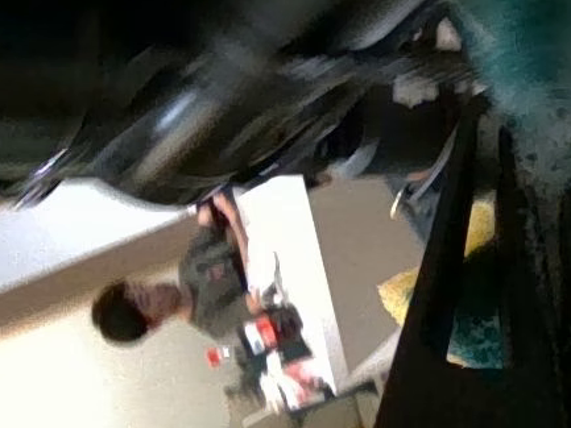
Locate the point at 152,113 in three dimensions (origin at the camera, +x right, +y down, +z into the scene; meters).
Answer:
(-0.031, -0.025, 0.216)

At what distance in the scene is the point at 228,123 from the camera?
217mm

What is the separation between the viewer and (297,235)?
1.583m

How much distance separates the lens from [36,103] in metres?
0.200

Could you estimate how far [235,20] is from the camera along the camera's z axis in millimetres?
194

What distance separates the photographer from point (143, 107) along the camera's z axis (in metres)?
0.216

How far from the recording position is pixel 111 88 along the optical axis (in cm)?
20.8

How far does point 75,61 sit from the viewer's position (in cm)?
20.0

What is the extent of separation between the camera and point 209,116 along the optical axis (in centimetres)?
21.5

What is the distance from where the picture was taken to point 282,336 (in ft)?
5.825
